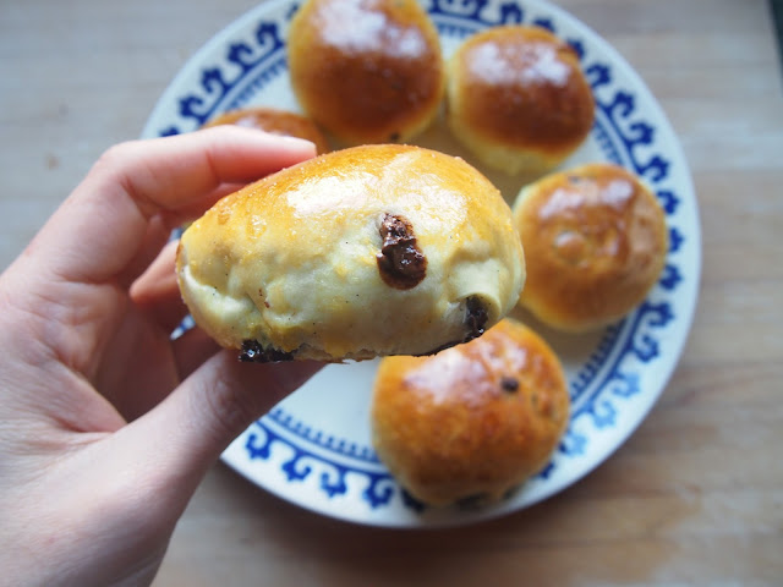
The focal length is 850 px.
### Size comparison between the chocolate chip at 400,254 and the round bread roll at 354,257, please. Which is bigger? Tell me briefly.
In real life, the round bread roll.

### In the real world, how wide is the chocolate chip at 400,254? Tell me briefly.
Probably around 1.0 centimetres.

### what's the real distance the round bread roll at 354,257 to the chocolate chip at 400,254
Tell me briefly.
1.1 centimetres or so.

